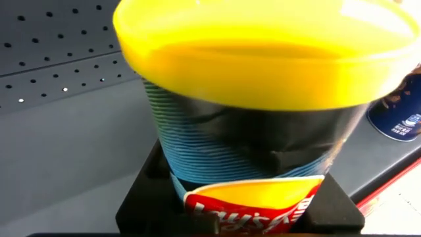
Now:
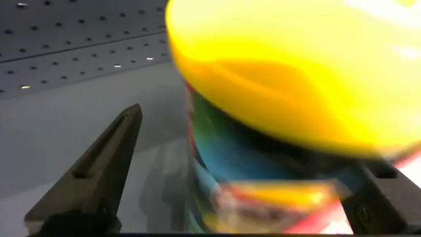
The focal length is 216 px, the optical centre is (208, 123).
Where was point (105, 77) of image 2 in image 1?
[90, 92]
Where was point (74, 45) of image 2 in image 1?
[54, 61]
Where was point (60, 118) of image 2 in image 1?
[40, 140]
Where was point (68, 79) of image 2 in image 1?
[48, 97]
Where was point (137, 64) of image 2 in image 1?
[120, 79]
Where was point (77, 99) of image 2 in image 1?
[59, 117]
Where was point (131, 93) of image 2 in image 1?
[118, 110]
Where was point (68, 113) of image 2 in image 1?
[50, 134]
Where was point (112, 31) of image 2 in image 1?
[95, 45]
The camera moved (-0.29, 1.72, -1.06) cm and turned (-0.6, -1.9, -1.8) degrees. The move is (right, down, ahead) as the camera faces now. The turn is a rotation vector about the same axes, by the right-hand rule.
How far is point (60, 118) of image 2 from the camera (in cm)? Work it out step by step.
In image 1: (40, 140)
Lens distortion: small
Without the rotation = (40, 140) rotated by (0.6, 1.9, 1.8) degrees = (51, 132)
Disparity in y = 132 − 118 = 14 px
Pixels from centre = 132 − 123 = 9 px
Depth = (focal length × move down − pixels from centre × move ahead) ÷ disparity = (216 × 1.72 − 9 × (-1.06)) ÷ 14 = (371.52 − (-9.54)) ÷ 14 = 381.06 ÷ 14 = 27.2 cm
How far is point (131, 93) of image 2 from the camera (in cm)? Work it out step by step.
In image 1: (118, 110)
Lens distortion: small
Without the rotation = (118, 110) rotated by (0.6, 1.9, 1.8) degrees = (127, 105)
Disparity in y = 105 − 93 = 12 px
Pixels from centre = 105 − 123 = -18 px
Depth = (focal length × move down − pixels from centre × move ahead) ÷ disparity = (216 × 1.72 − (-18) × (-1.06)) ÷ 12 = (371.52 − 19.08) ÷ 12 = 352.44 ÷ 12 = 29.4 cm
